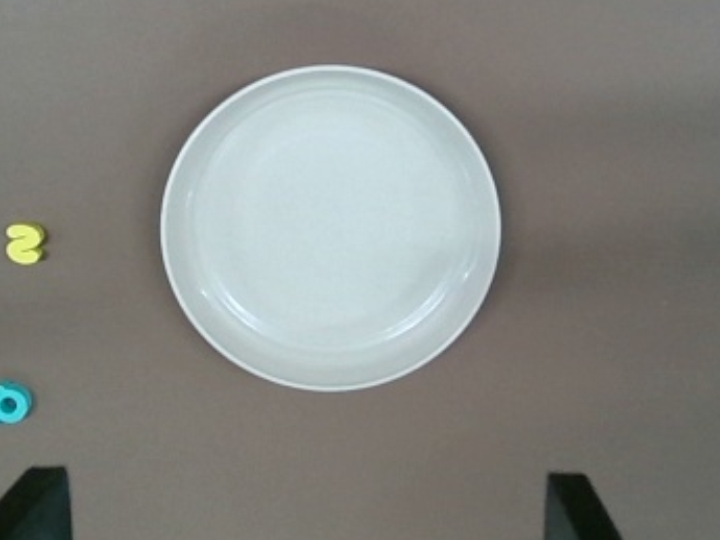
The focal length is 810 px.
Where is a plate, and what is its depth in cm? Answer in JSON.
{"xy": [332, 219], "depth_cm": 49.0}
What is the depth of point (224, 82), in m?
0.471
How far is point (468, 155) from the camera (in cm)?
46.5
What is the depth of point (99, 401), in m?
0.518
